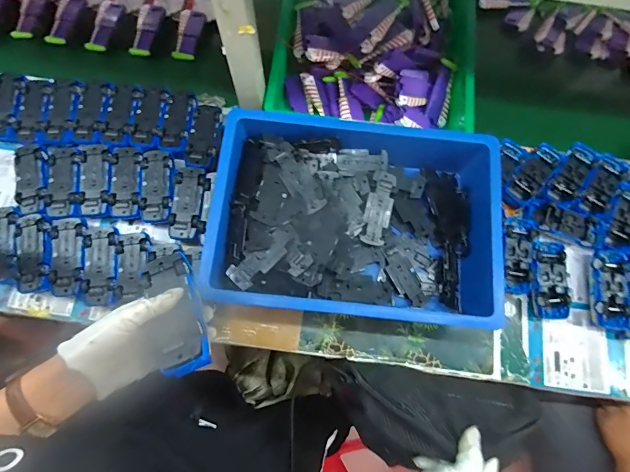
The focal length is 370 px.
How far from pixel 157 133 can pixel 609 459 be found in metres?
1.054

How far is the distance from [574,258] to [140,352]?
2.377 ft

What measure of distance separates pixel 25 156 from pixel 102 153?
0.451 feet

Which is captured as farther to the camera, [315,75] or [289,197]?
[315,75]

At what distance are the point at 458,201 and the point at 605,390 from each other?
0.396 meters

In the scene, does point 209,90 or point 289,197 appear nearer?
point 289,197

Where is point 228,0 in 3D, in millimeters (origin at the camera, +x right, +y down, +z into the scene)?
(-106, -288, 447)

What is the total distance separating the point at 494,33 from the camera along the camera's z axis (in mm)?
834

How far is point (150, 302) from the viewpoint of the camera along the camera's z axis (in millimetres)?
377

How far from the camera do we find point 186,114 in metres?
0.679

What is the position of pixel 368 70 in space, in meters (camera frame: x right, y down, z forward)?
(0.100, -0.308, 0.681)

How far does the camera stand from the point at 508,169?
2.150 feet

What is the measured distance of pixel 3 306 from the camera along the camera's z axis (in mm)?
627

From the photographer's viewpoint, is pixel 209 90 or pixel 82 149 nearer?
pixel 82 149

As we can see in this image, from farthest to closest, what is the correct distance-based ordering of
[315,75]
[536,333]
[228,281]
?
1. [315,75]
2. [536,333]
3. [228,281]

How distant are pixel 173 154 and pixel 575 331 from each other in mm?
775

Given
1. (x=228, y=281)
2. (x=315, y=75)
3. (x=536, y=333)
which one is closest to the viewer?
(x=228, y=281)

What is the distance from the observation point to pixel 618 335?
631mm

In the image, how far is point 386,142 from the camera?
0.630 metres

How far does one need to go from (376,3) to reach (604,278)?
647mm

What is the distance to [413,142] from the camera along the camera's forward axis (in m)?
0.630

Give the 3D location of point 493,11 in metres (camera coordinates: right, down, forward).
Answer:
(0.401, -0.505, 0.821)

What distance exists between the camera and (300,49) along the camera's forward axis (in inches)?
27.95
